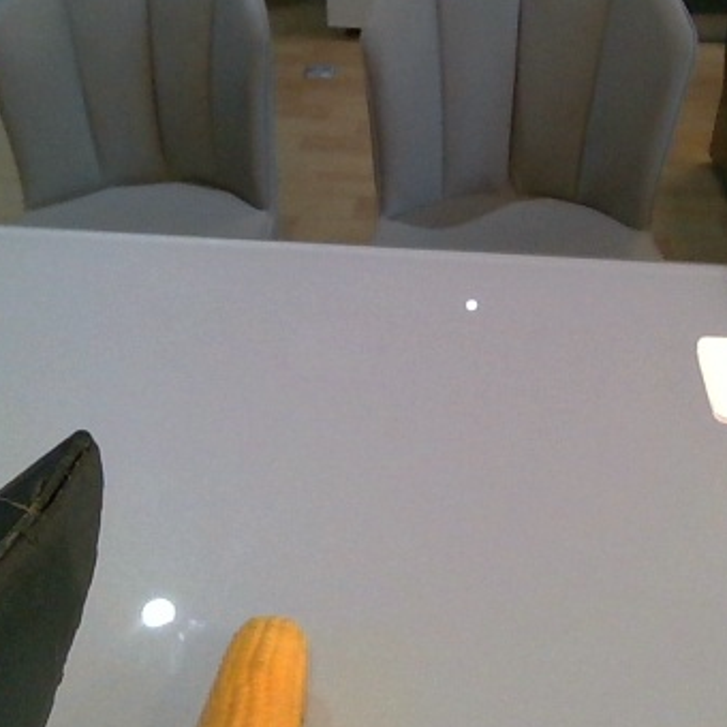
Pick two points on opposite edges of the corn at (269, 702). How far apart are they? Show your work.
Actual size ≈ 4.3 cm
Edges: (211, 696), (304, 707)
Apparent size = √((304 − 211)² + (707 − 696)²) = 94 px
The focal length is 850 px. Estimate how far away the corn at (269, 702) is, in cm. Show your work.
Distance = focal length × actual size ÷ apparent size = 850 × 4.3 ÷ 94 = 38.9 cm
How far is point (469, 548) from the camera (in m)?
0.523
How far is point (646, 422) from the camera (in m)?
0.621
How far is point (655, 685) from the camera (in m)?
0.445
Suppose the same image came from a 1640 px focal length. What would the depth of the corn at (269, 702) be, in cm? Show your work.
Distance = focal length × actual size ÷ apparent size = 1640 × 4.3 ÷ 94 = 75.0 cm
